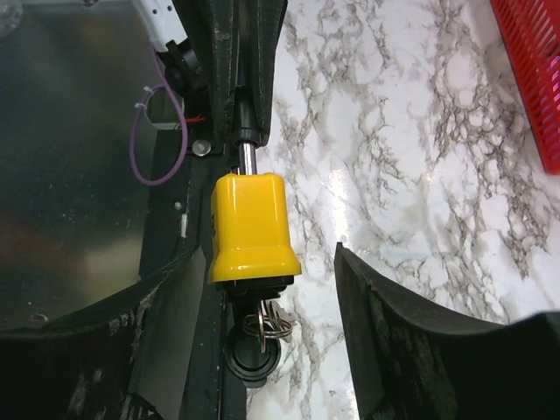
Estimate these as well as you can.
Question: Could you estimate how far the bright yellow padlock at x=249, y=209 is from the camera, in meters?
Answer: Roughly 0.109 m from the viewpoint.

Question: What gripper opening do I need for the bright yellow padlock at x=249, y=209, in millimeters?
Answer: Probably around 24 mm.

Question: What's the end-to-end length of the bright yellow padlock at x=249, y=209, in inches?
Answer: About 1.3 in.

